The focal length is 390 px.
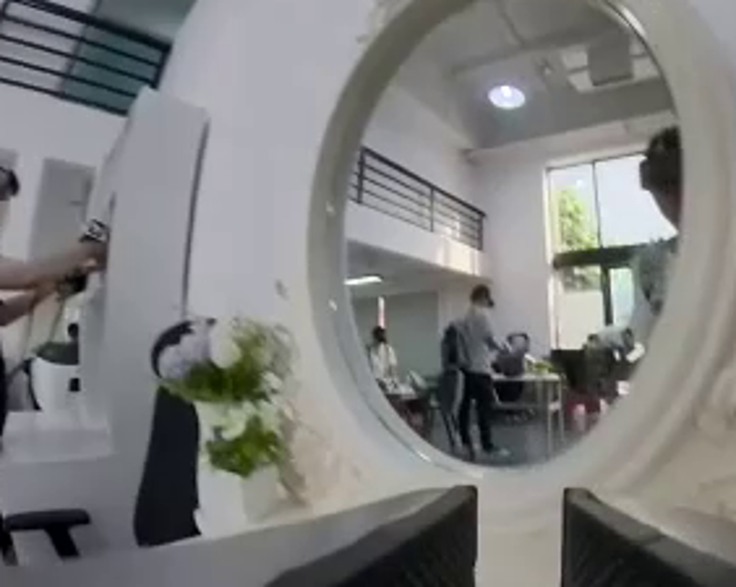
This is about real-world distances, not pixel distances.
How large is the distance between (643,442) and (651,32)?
0.332m

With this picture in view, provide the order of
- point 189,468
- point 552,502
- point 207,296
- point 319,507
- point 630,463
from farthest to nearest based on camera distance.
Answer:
point 207,296 → point 189,468 → point 319,507 → point 552,502 → point 630,463

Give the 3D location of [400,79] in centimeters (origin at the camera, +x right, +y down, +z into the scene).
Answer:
(3.0, -29.7, 52.4)

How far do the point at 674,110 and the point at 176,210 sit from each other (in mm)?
1434

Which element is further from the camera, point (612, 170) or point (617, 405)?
point (612, 170)

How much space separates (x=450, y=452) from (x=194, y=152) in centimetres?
139.5

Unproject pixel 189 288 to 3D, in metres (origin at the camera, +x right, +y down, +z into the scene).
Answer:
(-0.586, -0.018, 1.346)

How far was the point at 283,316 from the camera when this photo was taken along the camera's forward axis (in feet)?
1.936

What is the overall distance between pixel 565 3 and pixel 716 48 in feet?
0.637

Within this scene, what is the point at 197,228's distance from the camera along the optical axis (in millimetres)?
1323

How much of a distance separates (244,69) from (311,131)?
75.8cm

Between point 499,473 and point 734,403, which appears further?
point 499,473

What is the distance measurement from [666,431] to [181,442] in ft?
3.308

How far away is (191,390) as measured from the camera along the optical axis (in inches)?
23.23

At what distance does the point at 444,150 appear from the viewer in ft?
1.493

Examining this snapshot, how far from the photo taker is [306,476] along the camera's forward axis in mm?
535

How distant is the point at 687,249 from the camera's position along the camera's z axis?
0.204 metres

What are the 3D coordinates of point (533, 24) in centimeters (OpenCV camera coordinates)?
(16.1, -30.6, 36.6)

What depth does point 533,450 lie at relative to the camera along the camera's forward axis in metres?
0.308

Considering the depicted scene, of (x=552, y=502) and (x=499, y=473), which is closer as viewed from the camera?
(x=552, y=502)

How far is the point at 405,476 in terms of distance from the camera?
0.394m

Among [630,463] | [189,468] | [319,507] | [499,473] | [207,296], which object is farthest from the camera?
[207,296]

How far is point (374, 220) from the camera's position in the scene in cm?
52.2
